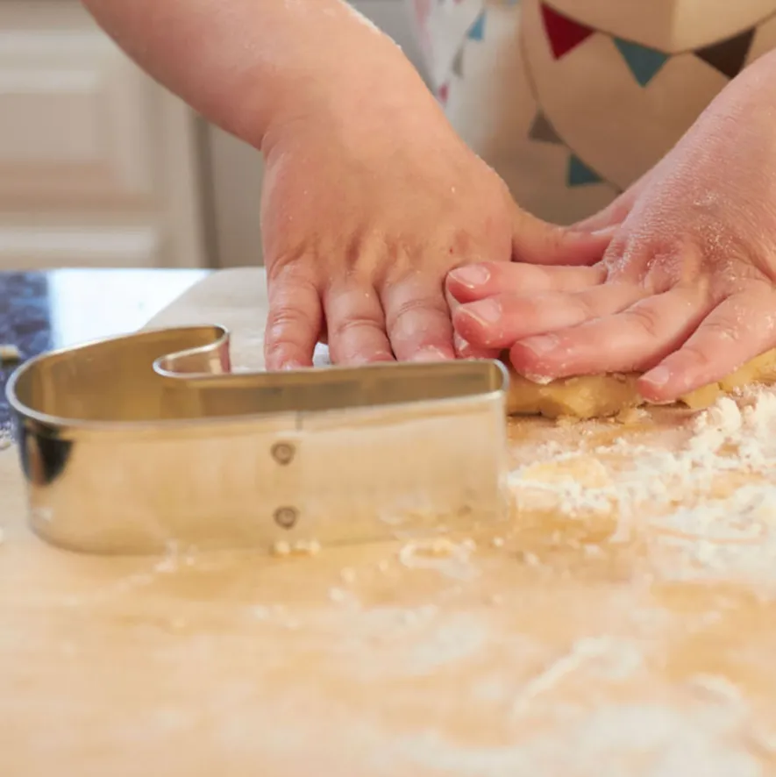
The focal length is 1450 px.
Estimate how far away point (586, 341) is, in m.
0.318
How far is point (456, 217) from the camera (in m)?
0.365
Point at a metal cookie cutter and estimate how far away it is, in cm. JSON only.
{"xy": [252, 445], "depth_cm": 26.2}
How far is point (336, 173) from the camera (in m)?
0.372
